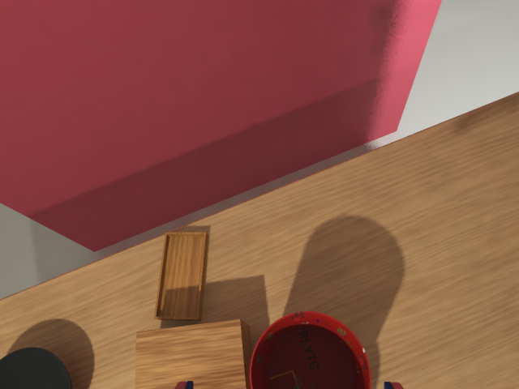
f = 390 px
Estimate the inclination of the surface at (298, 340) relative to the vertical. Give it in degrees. Around 90 degrees
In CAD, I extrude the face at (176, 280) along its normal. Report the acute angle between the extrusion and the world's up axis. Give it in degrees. Around 0 degrees
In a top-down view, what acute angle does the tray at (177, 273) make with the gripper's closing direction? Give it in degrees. Around 88 degrees
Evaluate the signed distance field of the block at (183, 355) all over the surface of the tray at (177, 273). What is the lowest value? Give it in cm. Around 0.9 cm
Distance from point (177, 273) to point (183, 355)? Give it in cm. Around 9.3 cm
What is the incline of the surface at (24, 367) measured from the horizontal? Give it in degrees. Around 57 degrees
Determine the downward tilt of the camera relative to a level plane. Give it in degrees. Around 65 degrees
